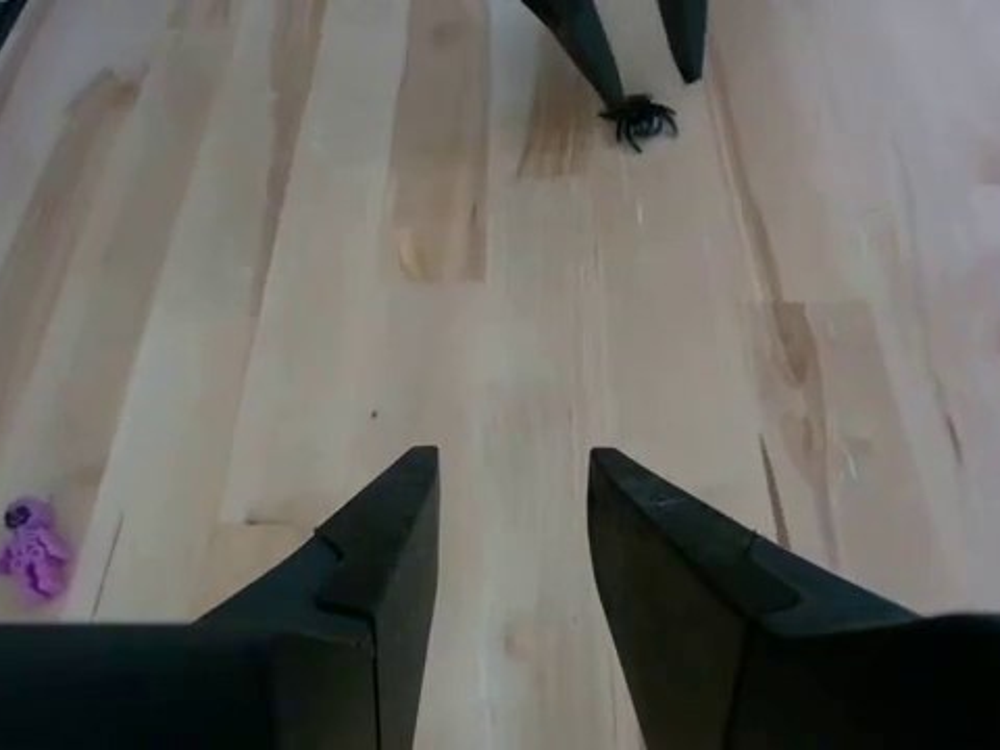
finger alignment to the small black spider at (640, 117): right by 6 centimetres, up by 6 centimetres
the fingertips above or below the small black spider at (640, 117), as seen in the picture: below
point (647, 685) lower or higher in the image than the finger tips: lower
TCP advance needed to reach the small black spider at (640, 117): 21 centimetres
